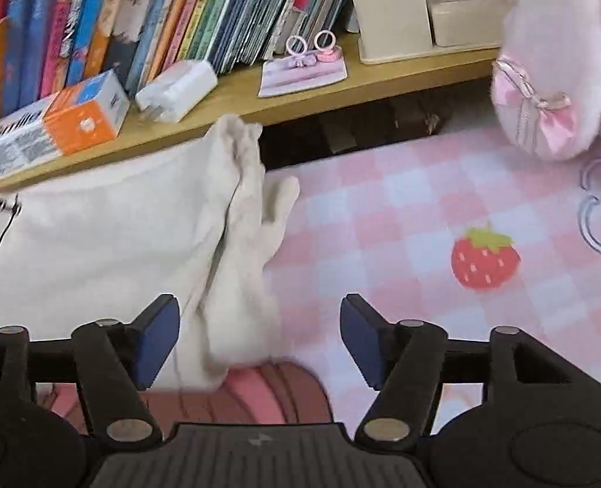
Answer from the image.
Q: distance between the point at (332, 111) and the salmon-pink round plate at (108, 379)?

No salmon-pink round plate in this image

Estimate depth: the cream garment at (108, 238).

0.245 m

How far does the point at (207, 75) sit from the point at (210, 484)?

0.317 m

